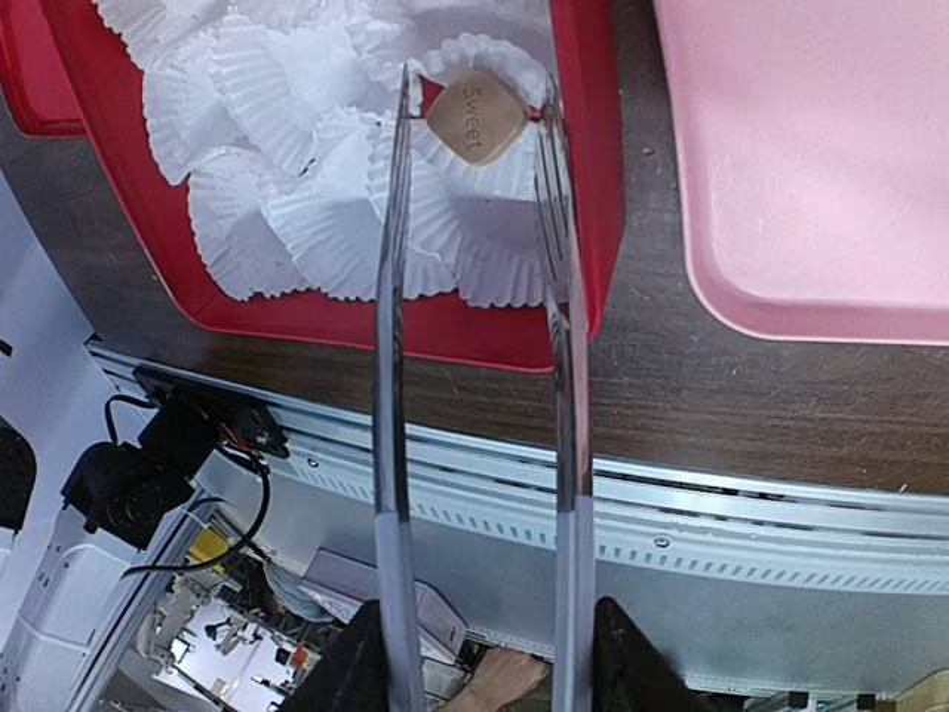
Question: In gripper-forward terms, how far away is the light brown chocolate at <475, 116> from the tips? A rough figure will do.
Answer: 4 inches.

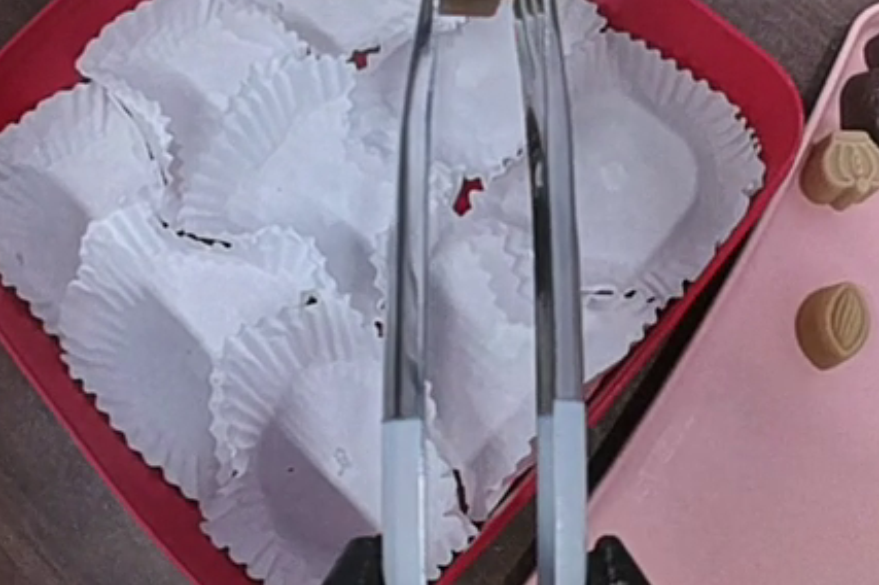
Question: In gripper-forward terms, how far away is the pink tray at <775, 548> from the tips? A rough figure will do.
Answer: 2 inches.

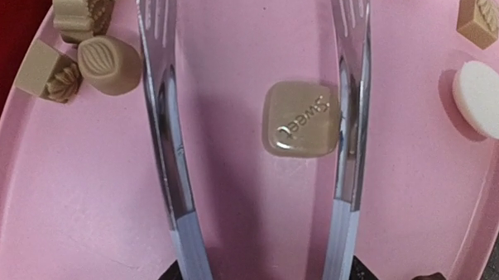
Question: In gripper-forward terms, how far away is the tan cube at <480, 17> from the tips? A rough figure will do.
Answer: 2 inches.

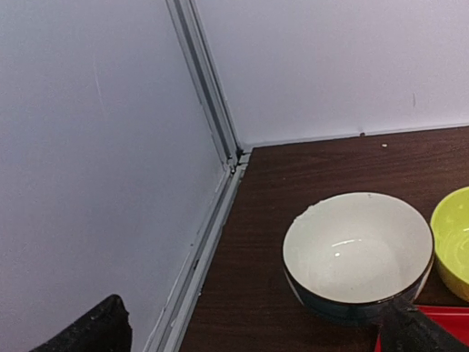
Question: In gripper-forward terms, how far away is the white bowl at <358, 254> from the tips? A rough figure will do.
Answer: 5 inches.

